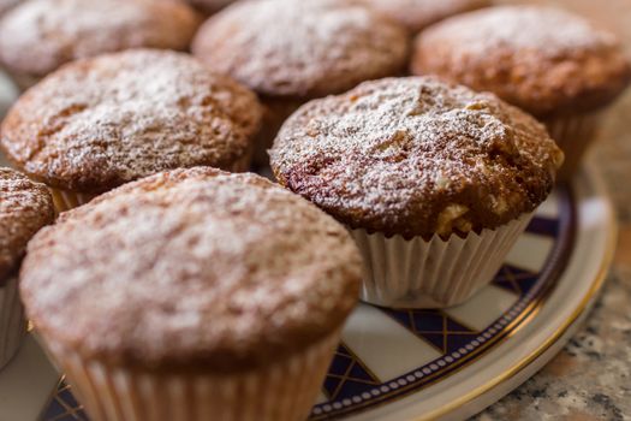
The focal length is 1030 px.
Q1. For a two-finger grasp, how wide is the cupcake at pixel (x=420, y=183)?
A1. Approximately 2.7 in.

Q2. What's the length of the vector from the cupcake at pixel (x=420, y=183) to the muffin crust at pixel (x=191, y=274)?
A2. Approximately 2.6 in.

Q3. Quick question, how long is the muffin crust at pixel (x=191, y=274)?
A3. Approximately 2.9 in.

